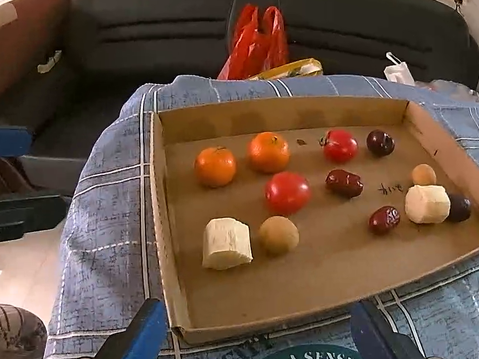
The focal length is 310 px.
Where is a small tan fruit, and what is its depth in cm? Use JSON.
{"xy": [278, 233], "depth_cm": 20.5}
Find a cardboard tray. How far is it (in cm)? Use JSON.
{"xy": [339, 265], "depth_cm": 21.4}
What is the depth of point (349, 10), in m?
0.916
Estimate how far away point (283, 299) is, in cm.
19.7
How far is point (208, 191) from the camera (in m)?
0.251
